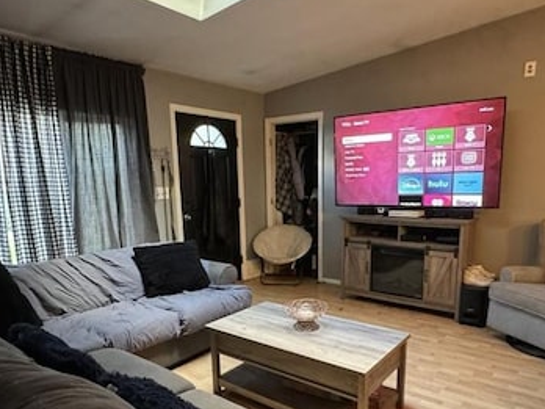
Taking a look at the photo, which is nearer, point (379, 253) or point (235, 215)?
point (379, 253)

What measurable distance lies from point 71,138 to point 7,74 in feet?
1.88

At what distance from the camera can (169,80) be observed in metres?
4.36

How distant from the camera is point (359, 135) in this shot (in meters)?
4.25

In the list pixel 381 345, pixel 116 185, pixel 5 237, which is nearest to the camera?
pixel 381 345

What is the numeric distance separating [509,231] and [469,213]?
40 cm

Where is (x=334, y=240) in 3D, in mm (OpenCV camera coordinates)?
(789, 482, 4942)

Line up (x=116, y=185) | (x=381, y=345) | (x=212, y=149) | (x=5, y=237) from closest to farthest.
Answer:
(x=381, y=345)
(x=5, y=237)
(x=116, y=185)
(x=212, y=149)

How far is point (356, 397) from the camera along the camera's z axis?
67.8 inches

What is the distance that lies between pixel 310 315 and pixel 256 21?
245cm

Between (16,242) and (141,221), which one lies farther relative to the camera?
(141,221)

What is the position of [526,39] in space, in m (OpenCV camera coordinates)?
(2.23, -1.40, 3.59)

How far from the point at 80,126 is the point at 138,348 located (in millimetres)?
2040

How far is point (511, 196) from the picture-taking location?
3.65m

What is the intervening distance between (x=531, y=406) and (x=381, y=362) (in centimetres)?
106

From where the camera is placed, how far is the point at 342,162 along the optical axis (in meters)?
4.39

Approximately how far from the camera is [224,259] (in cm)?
498

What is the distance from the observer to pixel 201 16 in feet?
11.0

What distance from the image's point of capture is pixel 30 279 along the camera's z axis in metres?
2.69

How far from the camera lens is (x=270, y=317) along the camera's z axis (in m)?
2.37

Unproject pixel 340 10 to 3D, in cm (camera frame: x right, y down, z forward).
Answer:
(56, -149, 337)

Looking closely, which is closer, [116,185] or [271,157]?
[116,185]

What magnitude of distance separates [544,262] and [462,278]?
65cm
